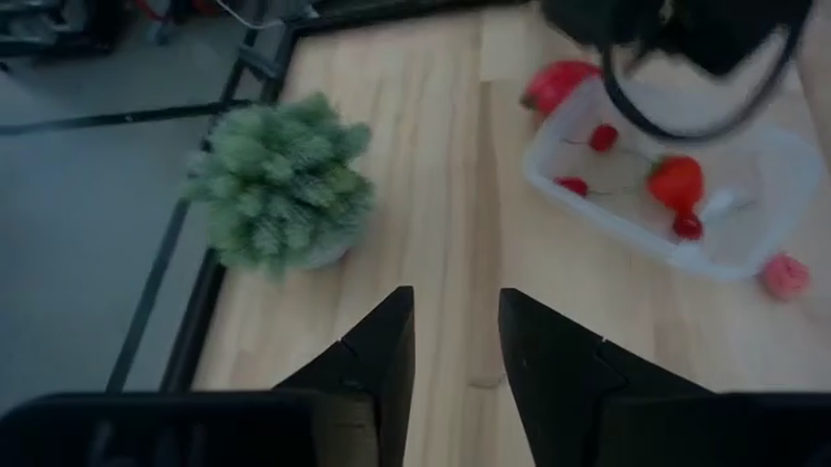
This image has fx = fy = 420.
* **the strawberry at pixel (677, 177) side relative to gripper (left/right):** right
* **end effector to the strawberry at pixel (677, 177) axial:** 22.0 cm
